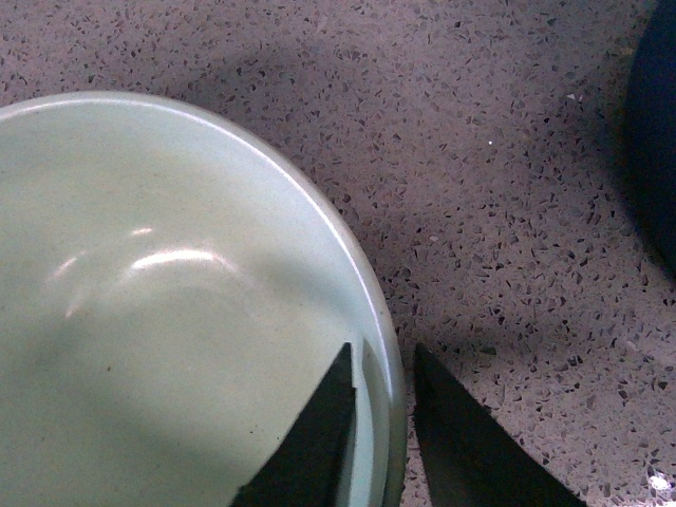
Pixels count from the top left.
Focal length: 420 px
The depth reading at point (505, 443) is 6.7 cm.
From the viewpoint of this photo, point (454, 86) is 13.4 cm away.
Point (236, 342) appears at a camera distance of 13.2 cm.
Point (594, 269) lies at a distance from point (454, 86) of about 7.1 cm.
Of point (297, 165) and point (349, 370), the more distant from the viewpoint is point (297, 165).
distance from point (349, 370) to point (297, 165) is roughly 7.6 cm
